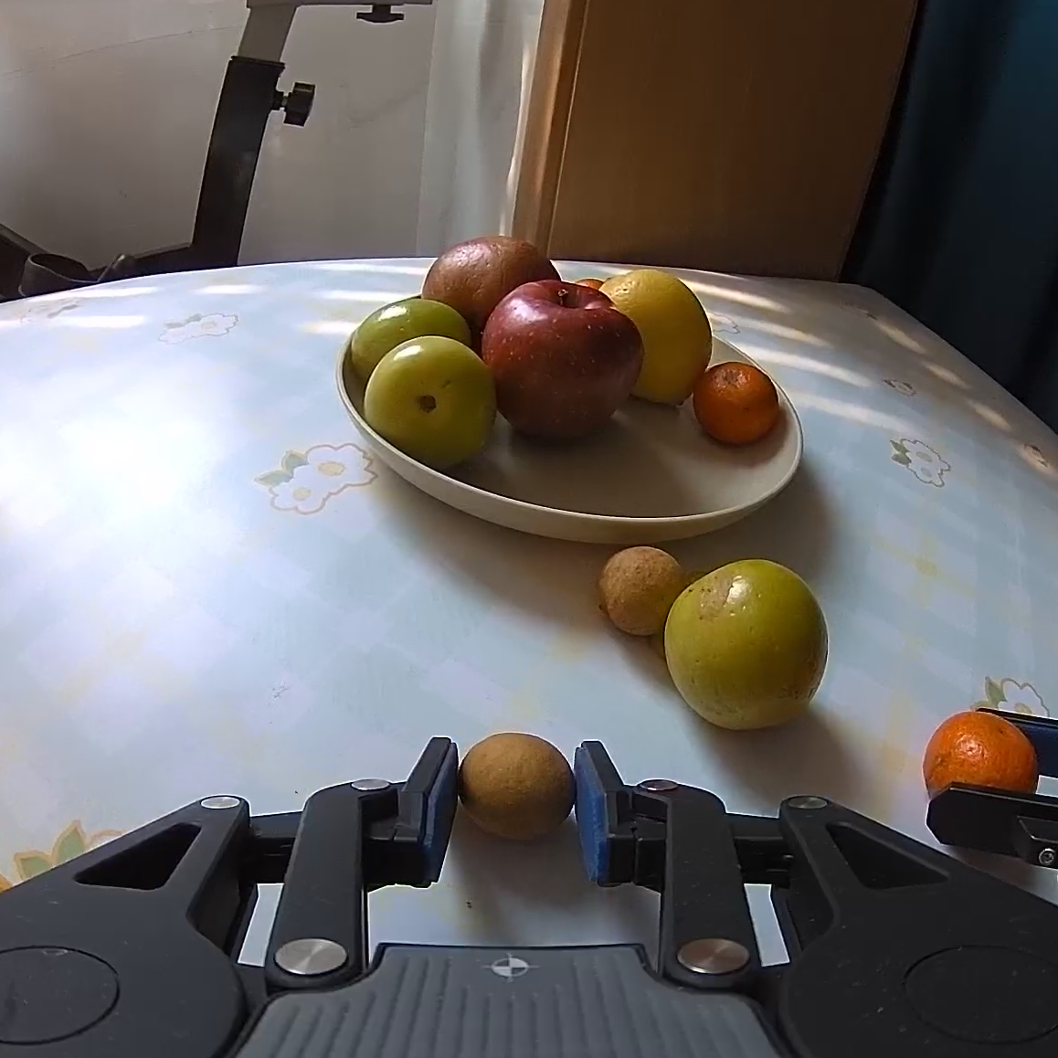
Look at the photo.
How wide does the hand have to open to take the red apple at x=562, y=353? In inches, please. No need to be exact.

That'd be about 2 inches.

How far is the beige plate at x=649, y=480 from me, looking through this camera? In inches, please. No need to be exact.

The depth is 10 inches.

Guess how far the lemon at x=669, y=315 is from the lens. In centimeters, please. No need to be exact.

27 centimeters, roughly.

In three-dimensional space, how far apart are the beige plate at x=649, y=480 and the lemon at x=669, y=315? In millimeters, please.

Straight line: 75 millimeters.

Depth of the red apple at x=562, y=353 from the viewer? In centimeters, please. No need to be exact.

It's roughly 23 centimeters from the lens.

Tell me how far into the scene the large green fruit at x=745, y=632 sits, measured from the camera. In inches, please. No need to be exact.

The depth is 7 inches.

